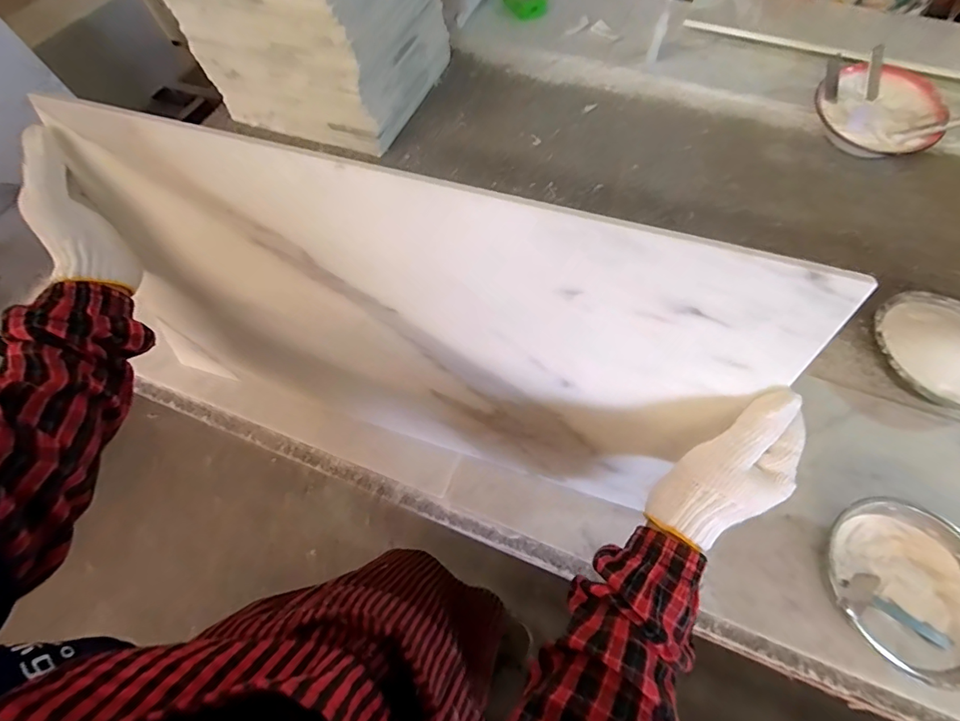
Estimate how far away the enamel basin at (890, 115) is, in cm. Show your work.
Opposite edges: (816, 109), (948, 110)
Real span ≈ 21.9 cm
Span in the image = √((948 - 816)² + (110 - 109)²) = 132 px
Focal length ≈ 450 px
Distance = focal length × real span / span in the image = 450 × 21.9 / 132 = 74.7 cm
